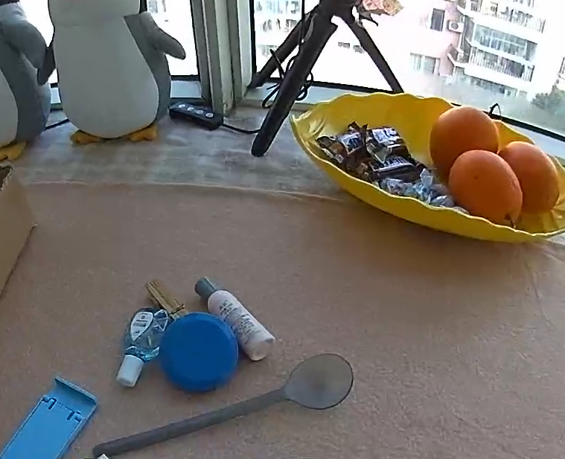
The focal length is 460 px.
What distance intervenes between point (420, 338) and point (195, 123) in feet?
1.165

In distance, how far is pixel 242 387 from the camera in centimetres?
27.2

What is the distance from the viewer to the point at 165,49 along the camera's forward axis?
0.451 m

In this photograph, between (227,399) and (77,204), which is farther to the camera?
(77,204)

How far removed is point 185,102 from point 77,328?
0.346 metres

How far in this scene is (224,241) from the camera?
371 millimetres

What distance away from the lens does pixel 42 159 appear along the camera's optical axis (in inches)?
18.80

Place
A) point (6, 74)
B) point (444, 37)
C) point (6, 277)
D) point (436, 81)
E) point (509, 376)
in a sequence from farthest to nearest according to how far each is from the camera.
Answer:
point (436, 81)
point (444, 37)
point (6, 74)
point (6, 277)
point (509, 376)

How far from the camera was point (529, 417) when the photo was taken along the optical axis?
0.266 metres

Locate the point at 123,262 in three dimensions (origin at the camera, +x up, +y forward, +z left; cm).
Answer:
(-2.4, 34.9, 12.5)

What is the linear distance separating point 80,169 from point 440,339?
38.5 centimetres

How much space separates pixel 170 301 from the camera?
30.5 cm

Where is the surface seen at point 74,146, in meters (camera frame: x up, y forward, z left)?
(0.107, 0.495, 0.234)

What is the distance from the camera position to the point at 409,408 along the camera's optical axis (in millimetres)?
267

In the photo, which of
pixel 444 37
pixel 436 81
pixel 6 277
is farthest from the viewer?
pixel 436 81

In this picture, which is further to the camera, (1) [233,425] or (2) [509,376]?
(2) [509,376]

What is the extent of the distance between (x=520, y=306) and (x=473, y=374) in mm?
92

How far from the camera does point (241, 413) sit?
256 mm

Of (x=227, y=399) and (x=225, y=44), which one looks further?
(x=225, y=44)

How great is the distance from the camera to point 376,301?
332 mm

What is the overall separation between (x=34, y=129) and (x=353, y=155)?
367 mm

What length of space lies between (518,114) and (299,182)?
349 millimetres

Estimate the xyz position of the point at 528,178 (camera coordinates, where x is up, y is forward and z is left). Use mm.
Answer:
(61, 394, -234)
